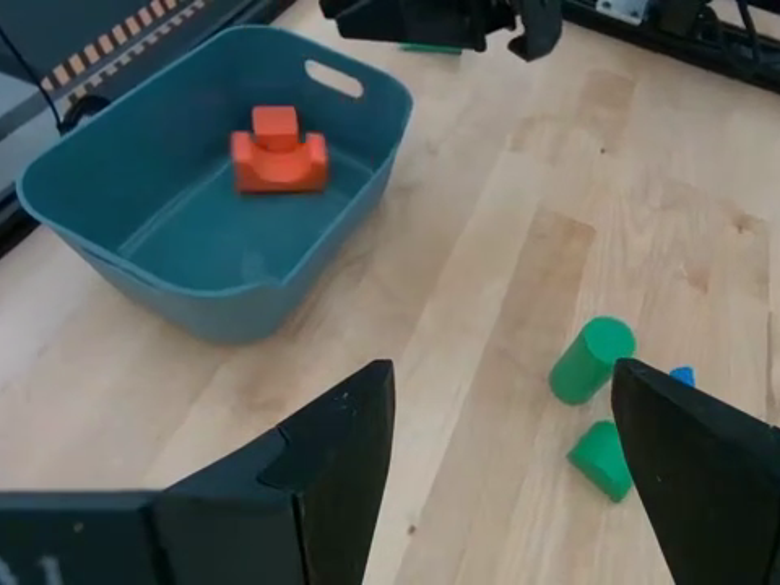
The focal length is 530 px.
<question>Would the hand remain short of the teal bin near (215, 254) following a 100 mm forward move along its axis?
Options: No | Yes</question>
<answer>Yes</answer>
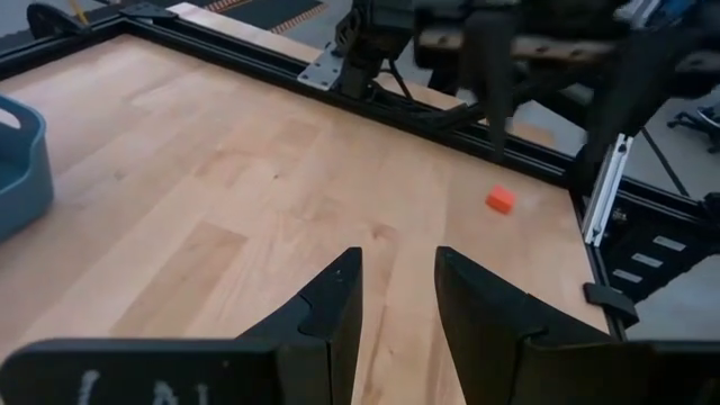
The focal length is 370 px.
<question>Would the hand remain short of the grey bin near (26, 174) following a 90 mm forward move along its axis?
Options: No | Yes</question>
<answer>Yes</answer>
